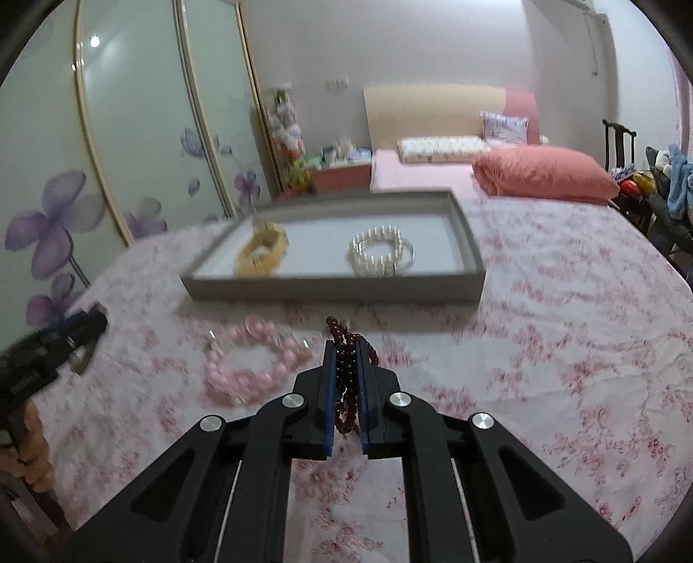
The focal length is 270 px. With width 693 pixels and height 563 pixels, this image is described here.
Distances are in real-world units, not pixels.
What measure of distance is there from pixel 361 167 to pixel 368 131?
1.416 feet

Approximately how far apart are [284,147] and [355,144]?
583mm

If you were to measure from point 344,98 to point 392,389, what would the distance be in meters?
2.27

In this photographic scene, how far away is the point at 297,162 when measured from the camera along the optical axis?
1979 millimetres

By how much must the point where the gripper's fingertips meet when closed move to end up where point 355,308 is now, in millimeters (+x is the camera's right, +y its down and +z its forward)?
(7, -12, 110)

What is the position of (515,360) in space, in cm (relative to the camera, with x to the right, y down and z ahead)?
(12.4, 5.8, 16.3)

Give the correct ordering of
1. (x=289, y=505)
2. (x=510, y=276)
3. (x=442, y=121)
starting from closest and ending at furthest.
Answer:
1. (x=289, y=505)
2. (x=510, y=276)
3. (x=442, y=121)

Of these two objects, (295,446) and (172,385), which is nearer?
(295,446)

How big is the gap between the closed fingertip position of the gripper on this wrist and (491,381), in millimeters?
107

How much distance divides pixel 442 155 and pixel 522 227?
1.48 metres

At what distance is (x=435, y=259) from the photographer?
275mm

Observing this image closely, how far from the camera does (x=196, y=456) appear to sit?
0.05 meters

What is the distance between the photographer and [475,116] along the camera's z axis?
1.62 m

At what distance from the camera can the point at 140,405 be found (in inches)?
6.82

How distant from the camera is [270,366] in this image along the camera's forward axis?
0.20 metres

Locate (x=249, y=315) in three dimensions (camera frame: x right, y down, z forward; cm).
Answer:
(-9.7, 3.4, 25.4)

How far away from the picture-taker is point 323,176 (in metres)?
1.89

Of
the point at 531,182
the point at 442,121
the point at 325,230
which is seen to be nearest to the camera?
the point at 325,230

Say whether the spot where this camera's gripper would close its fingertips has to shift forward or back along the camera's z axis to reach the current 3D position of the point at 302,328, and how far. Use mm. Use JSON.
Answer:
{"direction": "forward", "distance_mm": 100}

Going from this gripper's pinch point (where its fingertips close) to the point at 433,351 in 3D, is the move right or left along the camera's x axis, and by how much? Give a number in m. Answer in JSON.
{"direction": "right", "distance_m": 0.064}

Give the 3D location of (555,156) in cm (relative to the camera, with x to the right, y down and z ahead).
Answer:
(95.6, -56.7, 83.7)

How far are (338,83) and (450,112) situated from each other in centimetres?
91.0

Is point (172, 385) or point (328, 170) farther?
point (328, 170)

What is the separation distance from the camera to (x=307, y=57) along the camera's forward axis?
1580 mm

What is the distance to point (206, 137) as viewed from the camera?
127.1 cm

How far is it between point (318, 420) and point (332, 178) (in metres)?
1.99

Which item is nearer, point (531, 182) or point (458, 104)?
point (531, 182)
